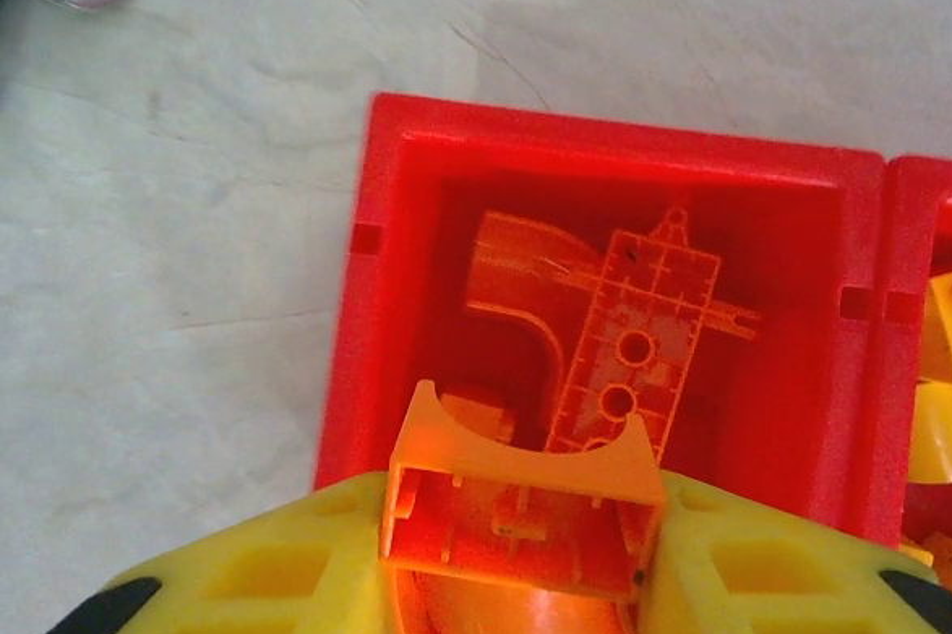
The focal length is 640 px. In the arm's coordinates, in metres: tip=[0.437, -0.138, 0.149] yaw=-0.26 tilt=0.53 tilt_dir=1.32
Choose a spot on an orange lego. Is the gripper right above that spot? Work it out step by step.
Orange lego: at (480, 508)
Where the gripper would land: (514, 509)
Gap right in the image ≈ -0.004 m
Gap up in the image ≈ 0.005 m
Image right, in the arm's axes = (cos(yaw), sin(yaw)) = (cos(-0.26), sin(-0.26)) = (0.966, -0.257)
Image up, in the arm's axes = (-sin(yaw), cos(yaw)) = (0.257, 0.966)
Move = gap right × image right + gap up × image up = -0.004 × (0.966, -0.257) + 0.005 × (0.257, 0.966) = (-0.003, 0.006) m
Target = tip + move = (0.437, -0.138) + (-0.003, 0.006) = (0.434, -0.132) m
Distance to move = √((-0.003)² + 0.006²) = 0.007 m
Lined up (within 0.02 m)? 0.007 < 0.02, so yes
